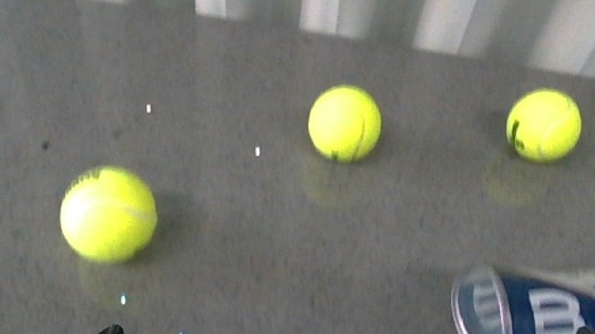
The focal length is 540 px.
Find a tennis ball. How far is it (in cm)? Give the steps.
Position in the image: (107, 207)
Edge pixels: (107, 166), (107, 262)
Span in the image = 262 − 166 = 96 px
Physical span ≈ 7.0 cm
Distance from the camera = focal length × physical span / span in the image = 540 × 7.0 / 96 = 39.4 cm
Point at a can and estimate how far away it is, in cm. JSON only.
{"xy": [518, 317], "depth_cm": 33.5}
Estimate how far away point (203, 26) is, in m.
0.673
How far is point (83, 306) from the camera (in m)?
0.380
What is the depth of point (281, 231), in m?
0.449
